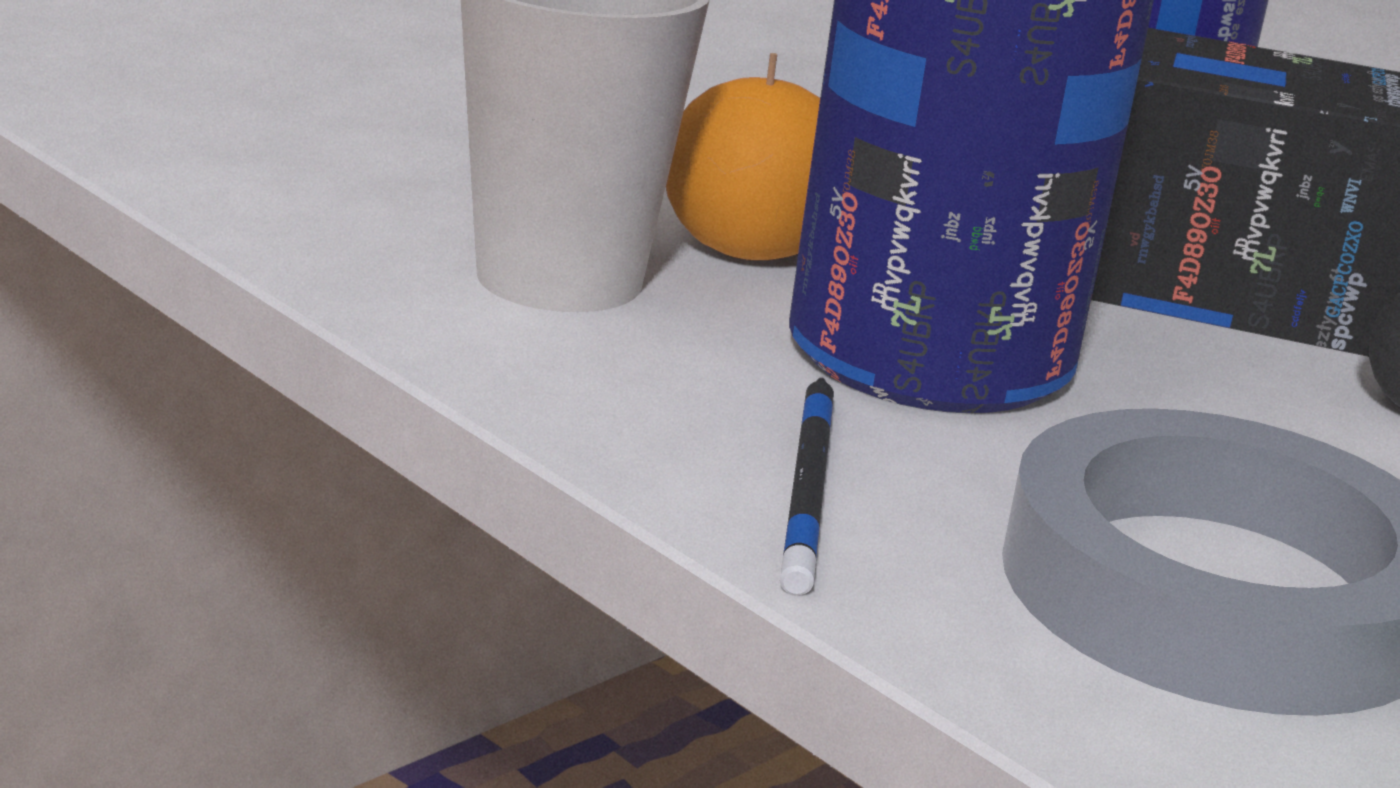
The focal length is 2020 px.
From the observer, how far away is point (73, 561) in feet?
3.808

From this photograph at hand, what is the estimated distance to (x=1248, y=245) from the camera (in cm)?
65.4

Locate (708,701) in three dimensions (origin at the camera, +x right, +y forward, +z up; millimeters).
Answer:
(6, 1542, -234)

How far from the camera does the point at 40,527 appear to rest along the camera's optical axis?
113.6 centimetres

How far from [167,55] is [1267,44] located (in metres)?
0.546

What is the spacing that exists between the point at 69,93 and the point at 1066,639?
455 millimetres

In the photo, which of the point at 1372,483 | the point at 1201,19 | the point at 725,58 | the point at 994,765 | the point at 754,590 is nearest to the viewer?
the point at 994,765

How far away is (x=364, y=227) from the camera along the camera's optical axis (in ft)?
2.175

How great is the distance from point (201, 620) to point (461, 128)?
0.578 m

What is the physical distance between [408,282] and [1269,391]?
26.8cm

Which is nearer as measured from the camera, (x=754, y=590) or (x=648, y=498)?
(x=754, y=590)

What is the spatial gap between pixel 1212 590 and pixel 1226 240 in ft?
0.744

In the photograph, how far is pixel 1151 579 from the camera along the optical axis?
0.457 meters

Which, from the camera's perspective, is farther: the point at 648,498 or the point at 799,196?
the point at 799,196

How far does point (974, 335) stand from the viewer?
56.7 centimetres

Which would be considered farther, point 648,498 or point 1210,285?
point 1210,285

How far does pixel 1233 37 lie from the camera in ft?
2.431

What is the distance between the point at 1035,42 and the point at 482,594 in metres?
0.946

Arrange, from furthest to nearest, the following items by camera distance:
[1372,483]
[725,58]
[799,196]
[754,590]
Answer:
[725,58], [799,196], [1372,483], [754,590]

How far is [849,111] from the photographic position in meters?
0.561

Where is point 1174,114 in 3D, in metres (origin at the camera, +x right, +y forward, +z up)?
(0.151, 0.644, 0.089)

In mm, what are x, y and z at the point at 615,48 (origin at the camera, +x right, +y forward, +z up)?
(-24, 575, 98)

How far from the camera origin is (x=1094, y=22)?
21.02 inches
